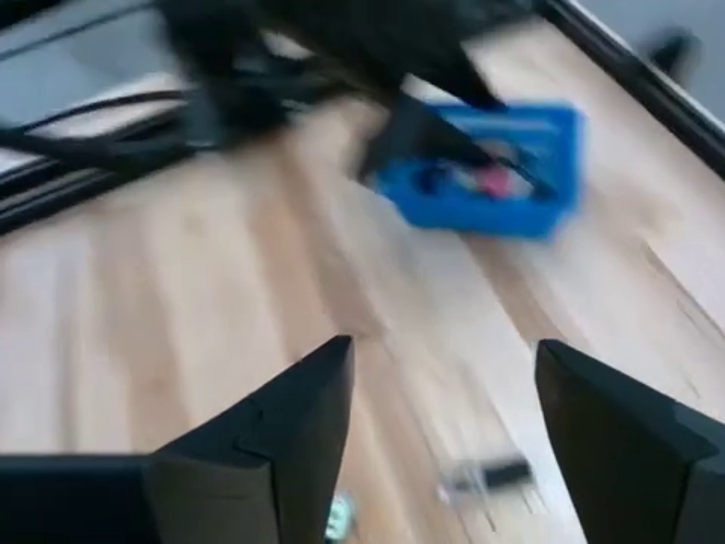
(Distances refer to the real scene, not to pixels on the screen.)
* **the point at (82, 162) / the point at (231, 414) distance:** 52 centimeters
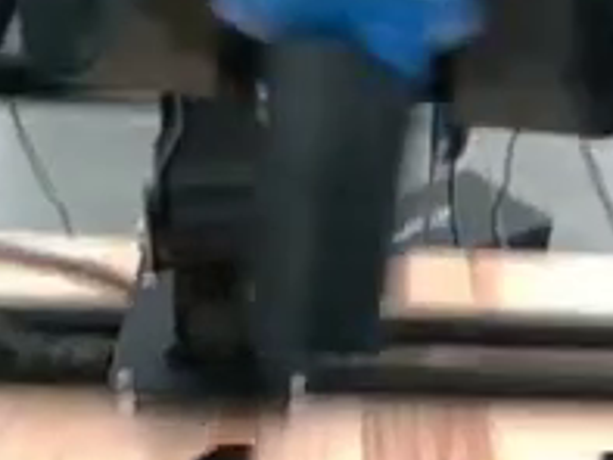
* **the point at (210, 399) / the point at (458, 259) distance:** 24 centimeters
